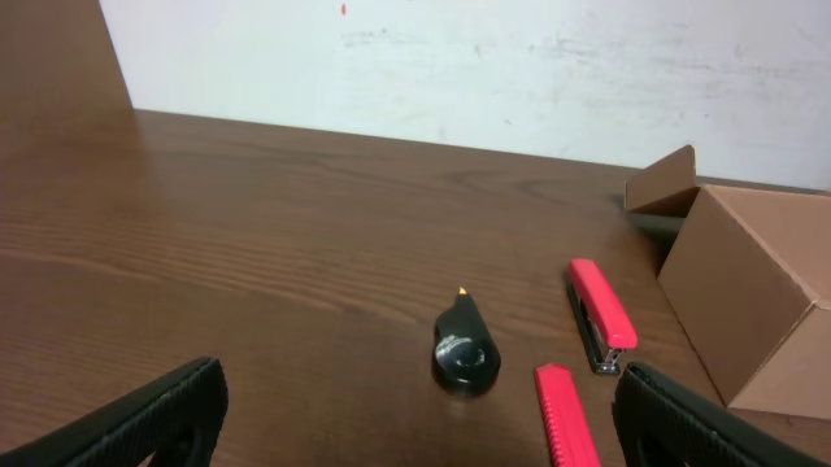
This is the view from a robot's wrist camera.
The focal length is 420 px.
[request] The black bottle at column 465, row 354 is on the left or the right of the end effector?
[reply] Hmm, right.
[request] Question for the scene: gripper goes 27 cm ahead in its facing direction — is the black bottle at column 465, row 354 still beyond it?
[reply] No.
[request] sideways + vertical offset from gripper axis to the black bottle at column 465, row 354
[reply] Move 3.2 cm to the right and 12.1 cm down.
